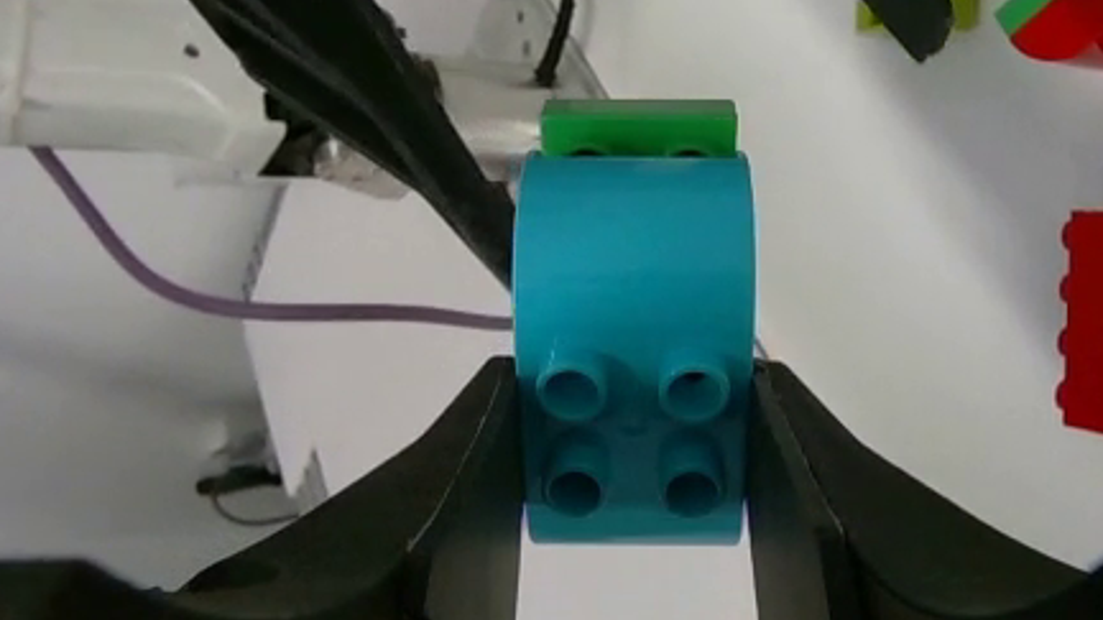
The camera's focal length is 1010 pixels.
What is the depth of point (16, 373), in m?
1.080
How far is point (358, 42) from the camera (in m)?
0.150
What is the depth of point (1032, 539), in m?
0.333
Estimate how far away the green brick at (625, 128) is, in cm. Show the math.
Real size ≈ 3.1 cm
Edges: (542, 128), (736, 128)
Size in pixels = 736 − 542 = 194 px
Distance = focal length × real size ÷ size in pixels = 1010 × 3.1 ÷ 194 = 16.1 cm
